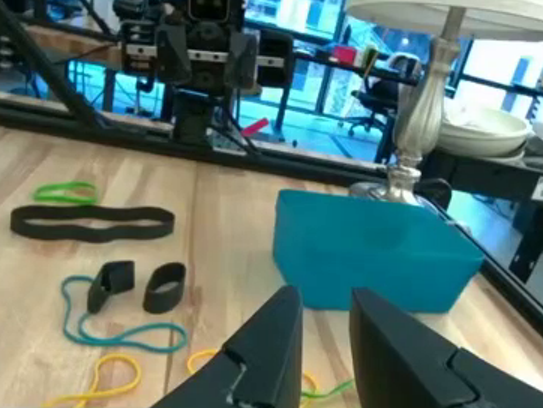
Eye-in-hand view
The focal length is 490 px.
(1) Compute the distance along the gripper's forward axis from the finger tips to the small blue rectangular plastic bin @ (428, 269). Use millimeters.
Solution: 305 millimeters
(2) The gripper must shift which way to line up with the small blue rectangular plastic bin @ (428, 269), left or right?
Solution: right
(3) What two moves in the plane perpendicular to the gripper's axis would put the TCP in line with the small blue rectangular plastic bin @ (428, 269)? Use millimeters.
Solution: right: 114 millimeters and down: 133 millimeters
